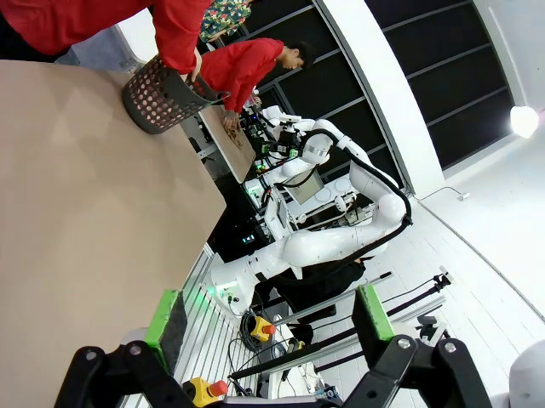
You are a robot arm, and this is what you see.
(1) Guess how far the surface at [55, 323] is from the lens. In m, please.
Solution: around 0.32 m
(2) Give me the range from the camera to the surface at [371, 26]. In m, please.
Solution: around 3.83 m
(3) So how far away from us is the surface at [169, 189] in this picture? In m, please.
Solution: around 0.81 m
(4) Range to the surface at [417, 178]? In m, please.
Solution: around 4.63 m
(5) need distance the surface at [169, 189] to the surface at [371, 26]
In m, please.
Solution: around 4.37 m
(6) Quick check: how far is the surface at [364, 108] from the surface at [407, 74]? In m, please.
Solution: around 0.88 m
